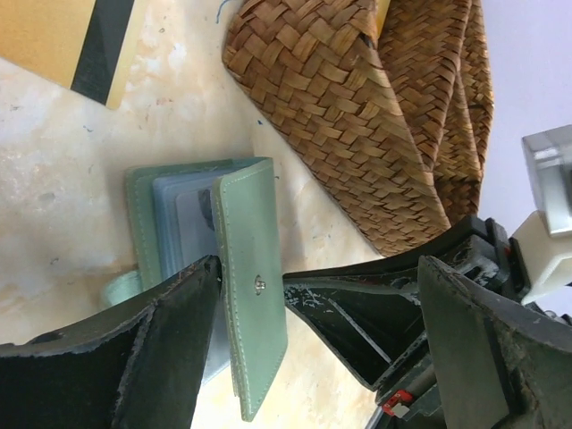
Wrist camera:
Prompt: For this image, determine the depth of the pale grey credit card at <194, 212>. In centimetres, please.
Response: 17.6 cm

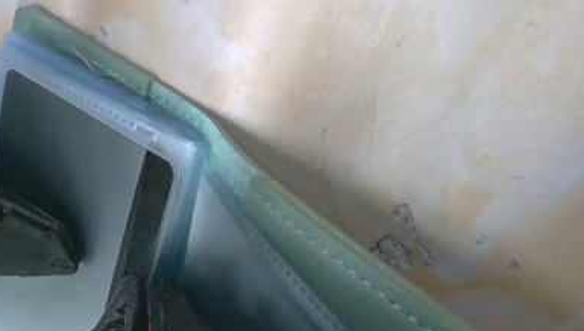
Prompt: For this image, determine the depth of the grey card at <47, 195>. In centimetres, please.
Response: 15.6 cm

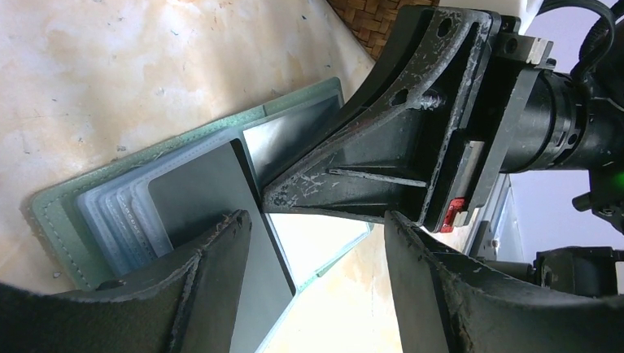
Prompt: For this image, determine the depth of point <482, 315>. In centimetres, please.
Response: 6.2 cm

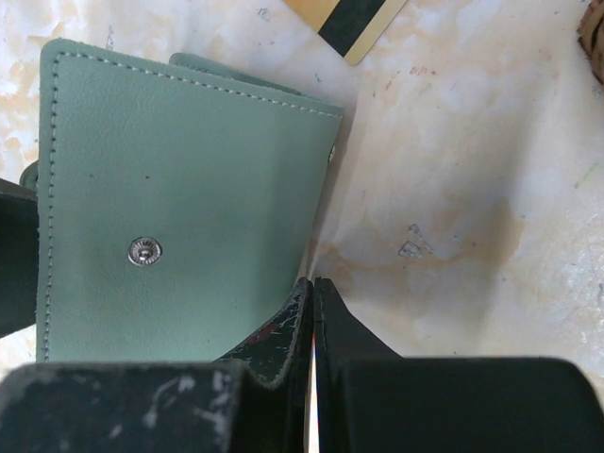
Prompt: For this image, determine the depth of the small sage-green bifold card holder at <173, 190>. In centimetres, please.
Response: 11.5 cm

